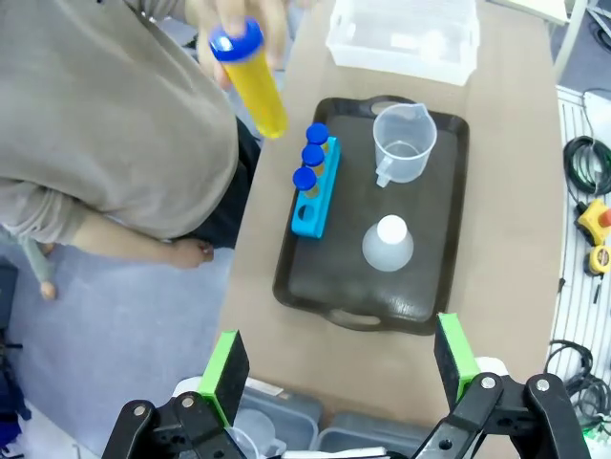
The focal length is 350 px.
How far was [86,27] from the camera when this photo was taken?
319 mm

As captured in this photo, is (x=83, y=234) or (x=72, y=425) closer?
(x=83, y=234)

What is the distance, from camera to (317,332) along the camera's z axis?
0.57 metres

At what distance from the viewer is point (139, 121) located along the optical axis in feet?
1.53

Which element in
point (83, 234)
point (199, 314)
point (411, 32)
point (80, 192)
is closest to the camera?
point (80, 192)

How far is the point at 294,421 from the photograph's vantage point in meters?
0.54

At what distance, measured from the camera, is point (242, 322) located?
601 mm

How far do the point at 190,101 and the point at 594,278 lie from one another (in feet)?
3.04

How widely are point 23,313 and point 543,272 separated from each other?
9.450ft

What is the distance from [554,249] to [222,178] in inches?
26.00

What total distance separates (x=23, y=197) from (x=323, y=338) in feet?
1.72

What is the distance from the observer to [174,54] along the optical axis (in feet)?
1.68

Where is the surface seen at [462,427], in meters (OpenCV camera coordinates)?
(0.038, 0.047, 0.070)

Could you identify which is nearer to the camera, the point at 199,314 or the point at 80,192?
the point at 80,192

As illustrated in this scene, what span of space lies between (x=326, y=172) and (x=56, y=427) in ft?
8.18

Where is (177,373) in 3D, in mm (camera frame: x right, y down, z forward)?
(-654, 690, 1557)

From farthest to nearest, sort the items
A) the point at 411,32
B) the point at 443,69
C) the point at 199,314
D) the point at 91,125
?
1. the point at 199,314
2. the point at 411,32
3. the point at 443,69
4. the point at 91,125

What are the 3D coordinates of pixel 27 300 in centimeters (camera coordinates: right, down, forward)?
(-202.2, 47.2, 187.9)

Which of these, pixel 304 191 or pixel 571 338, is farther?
pixel 571 338

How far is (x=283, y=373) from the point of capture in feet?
1.87

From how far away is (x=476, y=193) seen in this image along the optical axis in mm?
565

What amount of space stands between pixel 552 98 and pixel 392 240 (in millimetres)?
520

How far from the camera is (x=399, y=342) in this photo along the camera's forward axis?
0.55 metres
